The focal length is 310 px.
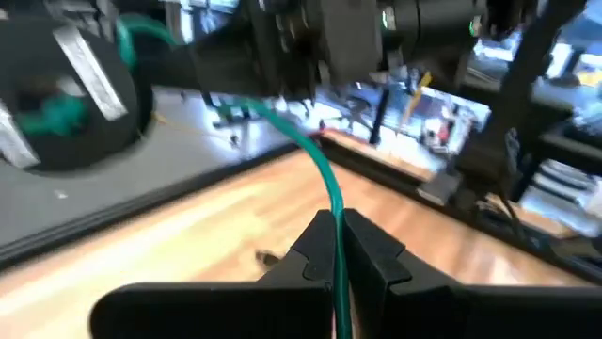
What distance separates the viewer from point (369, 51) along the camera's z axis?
0.319 ft

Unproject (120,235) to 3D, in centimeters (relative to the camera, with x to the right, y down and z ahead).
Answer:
(-24.1, 8.3, 39.7)

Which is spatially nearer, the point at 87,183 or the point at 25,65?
the point at 25,65

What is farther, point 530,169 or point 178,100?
point 178,100

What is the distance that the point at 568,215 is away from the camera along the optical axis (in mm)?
2473

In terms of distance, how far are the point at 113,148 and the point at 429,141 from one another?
344.2 centimetres

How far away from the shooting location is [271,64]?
145 mm

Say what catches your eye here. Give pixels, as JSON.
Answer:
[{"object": "green cord", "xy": [331, 184]}]

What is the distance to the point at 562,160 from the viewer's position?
0.75 m

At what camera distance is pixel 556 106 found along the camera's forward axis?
0.74 metres

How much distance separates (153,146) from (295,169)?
204.5 cm

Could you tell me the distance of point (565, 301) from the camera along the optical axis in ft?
0.11

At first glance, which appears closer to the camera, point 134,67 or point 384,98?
point 134,67

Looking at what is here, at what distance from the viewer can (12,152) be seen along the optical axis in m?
0.12

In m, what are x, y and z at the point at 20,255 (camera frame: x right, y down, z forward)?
(-0.314, 0.092, 0.334)

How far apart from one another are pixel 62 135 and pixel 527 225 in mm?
682

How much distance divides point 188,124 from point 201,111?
0.39 metres

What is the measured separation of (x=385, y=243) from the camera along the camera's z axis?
75 millimetres
